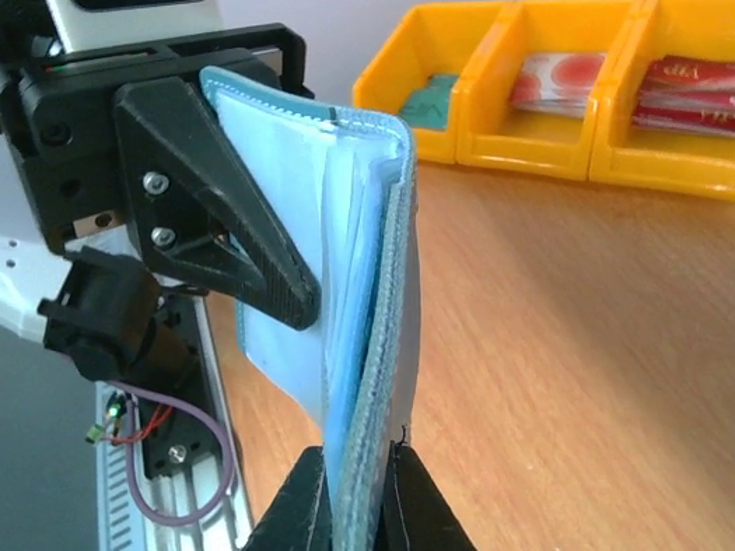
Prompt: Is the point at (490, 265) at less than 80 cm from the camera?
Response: Yes.

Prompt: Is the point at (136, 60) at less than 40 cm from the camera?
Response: Yes.

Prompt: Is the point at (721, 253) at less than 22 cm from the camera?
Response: No.

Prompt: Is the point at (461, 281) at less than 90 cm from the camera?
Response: Yes.

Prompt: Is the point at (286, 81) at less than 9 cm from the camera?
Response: No.

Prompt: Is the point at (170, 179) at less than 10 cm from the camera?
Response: No.

